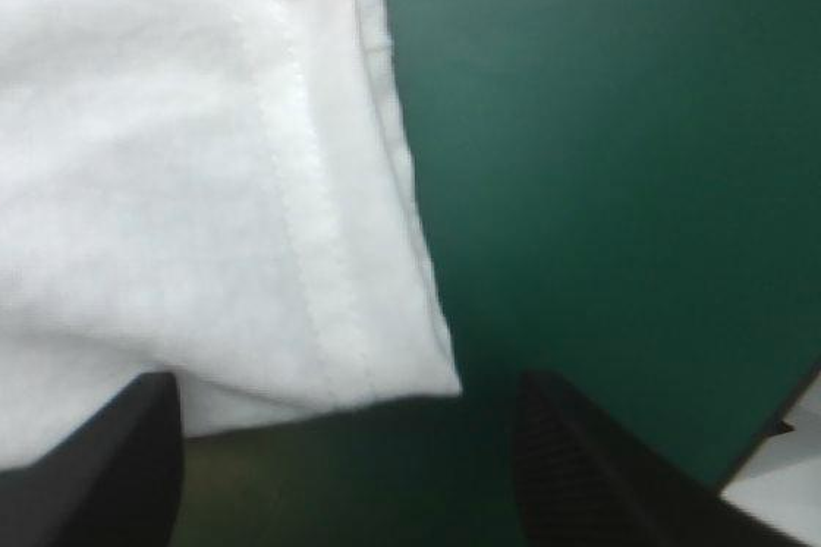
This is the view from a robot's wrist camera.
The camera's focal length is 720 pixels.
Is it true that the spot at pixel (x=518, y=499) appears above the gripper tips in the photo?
No.

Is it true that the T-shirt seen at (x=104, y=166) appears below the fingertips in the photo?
No.

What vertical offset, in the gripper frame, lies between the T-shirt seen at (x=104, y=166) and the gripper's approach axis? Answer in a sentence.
Go 1.7 inches up.

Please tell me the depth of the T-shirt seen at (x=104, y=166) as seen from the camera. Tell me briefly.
4.4 inches from the camera.

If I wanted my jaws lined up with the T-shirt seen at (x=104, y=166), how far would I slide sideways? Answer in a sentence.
That's 1.5 inches to the left.

